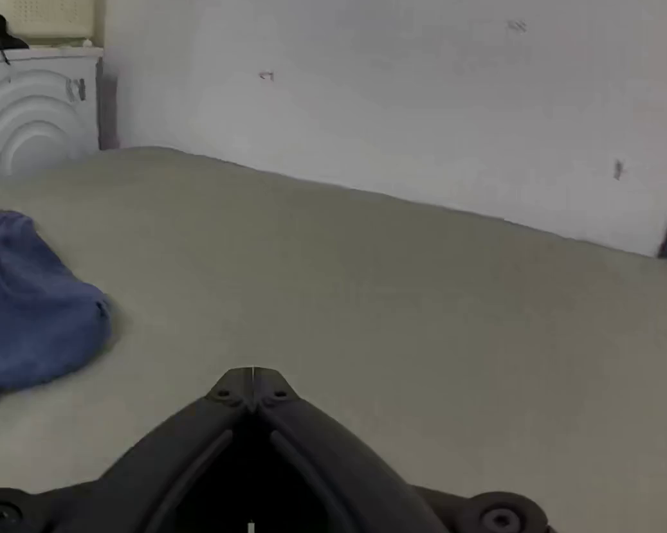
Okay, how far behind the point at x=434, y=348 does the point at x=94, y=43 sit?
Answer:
Depth difference is 22.3 in.
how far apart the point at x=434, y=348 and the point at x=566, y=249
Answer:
Roughly 20.6 in.
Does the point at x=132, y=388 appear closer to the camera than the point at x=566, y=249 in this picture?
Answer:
Yes.
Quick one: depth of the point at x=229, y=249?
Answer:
It's roughly 20.2 in from the lens.
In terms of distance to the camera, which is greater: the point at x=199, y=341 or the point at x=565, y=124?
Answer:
The point at x=565, y=124 is deeper.
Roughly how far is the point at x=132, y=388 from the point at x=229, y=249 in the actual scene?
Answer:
About 11.0 in apart.
